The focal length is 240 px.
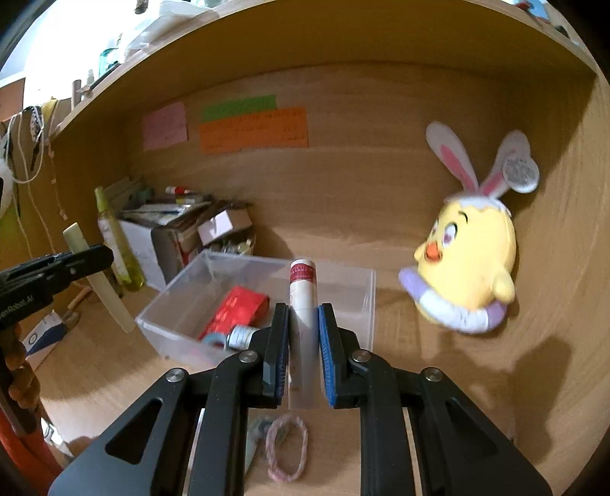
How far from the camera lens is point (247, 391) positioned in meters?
0.066

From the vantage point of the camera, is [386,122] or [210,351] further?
[386,122]

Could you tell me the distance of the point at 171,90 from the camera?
0.972 ft

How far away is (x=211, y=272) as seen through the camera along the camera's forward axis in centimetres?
36.7

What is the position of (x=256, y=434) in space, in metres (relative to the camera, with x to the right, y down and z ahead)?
(-0.042, 0.173, 0.175)

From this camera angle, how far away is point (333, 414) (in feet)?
0.658

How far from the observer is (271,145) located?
0.356 metres

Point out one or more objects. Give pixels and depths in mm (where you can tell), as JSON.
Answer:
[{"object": "yellow-green bottle", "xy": [117, 244], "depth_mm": 341}, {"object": "red cap", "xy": [303, 273], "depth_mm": 132}, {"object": "pink hair tie", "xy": [286, 446]}, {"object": "clear box", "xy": [343, 290]}, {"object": "red packet", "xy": [234, 311], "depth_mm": 308}]

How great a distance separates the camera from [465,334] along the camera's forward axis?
0.259m

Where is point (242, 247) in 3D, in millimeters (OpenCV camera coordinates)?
(-99, -11, 392)

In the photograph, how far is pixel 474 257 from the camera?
0.205 metres

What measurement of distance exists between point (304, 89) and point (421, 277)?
0.313 m

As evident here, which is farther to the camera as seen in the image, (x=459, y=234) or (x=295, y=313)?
(x=459, y=234)

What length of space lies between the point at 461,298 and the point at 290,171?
31.1 centimetres

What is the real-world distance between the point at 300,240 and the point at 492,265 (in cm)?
31.8

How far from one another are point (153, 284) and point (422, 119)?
0.552m

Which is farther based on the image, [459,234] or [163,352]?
[163,352]

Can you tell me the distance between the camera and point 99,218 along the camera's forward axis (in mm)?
312
